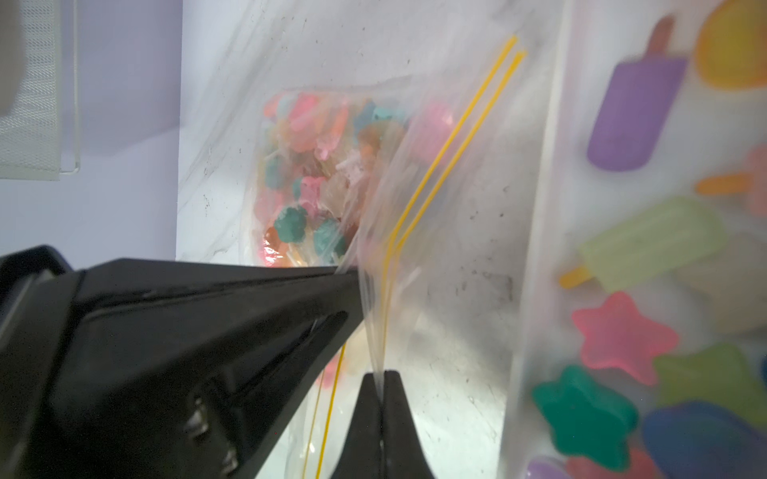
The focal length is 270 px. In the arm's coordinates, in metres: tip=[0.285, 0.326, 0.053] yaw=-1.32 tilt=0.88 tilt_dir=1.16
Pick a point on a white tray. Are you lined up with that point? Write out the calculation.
White tray: at (587, 198)
Going straight down, the gripper lands at: (436, 356)
Error right in the image ≈ 0.056 m
Error up in the image ≈ 0.061 m
Image right, in the arm's axes = (cos(yaw), sin(yaw)) = (cos(-1.32), sin(-1.32)) = (0.248, -0.969)
Image up, in the arm's axes = (-sin(yaw), cos(yaw)) = (0.969, 0.248)
Move = error right × image right + error up × image up = 0.056 × (0.248, -0.969) + 0.061 × (0.969, 0.248) = (0.073, -0.039) m
Goal = tip + move = (0.285, 0.326) + (0.073, -0.039) = (0.358, 0.287) m
Length of the move = √(0.073² + (-0.039)²) = 0.083 m
Lined up (within 0.02 m)? 0.083 ≥ 0.02, so no
